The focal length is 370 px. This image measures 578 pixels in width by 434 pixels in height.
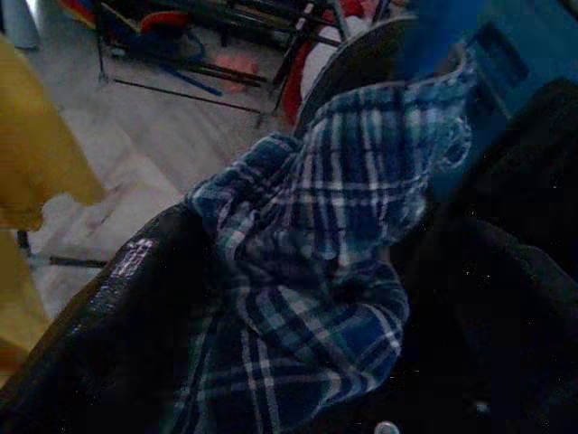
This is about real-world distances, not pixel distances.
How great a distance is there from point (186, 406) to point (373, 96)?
73mm

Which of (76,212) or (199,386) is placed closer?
(199,386)

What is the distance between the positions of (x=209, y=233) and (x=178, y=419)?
4.0 centimetres

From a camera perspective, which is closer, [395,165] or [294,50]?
[395,165]

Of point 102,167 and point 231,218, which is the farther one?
point 102,167

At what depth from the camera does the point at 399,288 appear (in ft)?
0.264

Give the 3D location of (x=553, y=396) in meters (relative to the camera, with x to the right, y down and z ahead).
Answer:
(0.044, 0.031, 0.061)

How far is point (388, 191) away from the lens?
7.5 centimetres

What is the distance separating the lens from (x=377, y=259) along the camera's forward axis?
81mm

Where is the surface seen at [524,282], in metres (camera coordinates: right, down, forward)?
(0.045, 0.013, 0.069)

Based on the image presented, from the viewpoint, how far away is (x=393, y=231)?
80 millimetres

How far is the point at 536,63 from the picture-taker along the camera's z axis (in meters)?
0.480

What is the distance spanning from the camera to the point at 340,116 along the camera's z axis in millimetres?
73

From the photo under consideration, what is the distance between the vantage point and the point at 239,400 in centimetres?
7.3

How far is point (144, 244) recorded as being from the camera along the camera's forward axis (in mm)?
72

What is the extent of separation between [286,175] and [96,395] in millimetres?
57

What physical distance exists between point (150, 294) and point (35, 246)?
0.829m

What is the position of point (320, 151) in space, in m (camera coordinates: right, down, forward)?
(0.006, -0.013, 0.075)

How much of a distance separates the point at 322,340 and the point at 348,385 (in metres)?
0.010

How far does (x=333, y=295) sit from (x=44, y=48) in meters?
1.273

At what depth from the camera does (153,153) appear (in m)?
0.940
